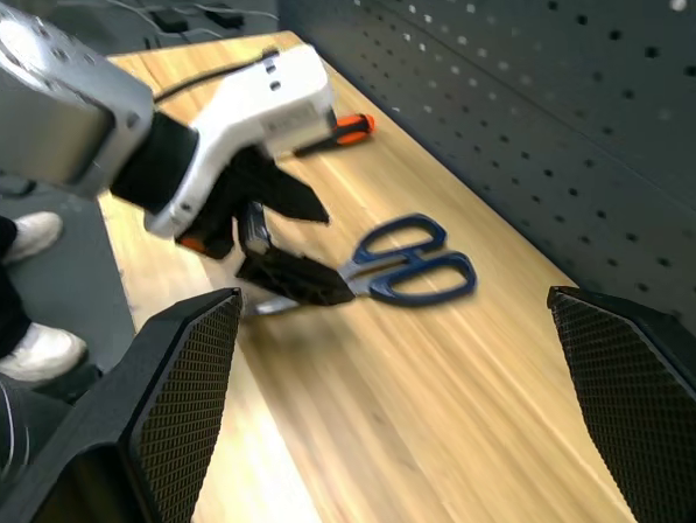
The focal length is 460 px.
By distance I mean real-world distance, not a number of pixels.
need distance point (617, 255) to point (476, 128)

around 14.7 centimetres

What is the distance between the camera and point (274, 58)?

around 22.1 centimetres

How much distance separates the camera from point (82, 360)?

around 96.6 centimetres

Determine whether point (617, 255) is positioned at a distance of less than 43 centimetres from the camera. True or false?

true

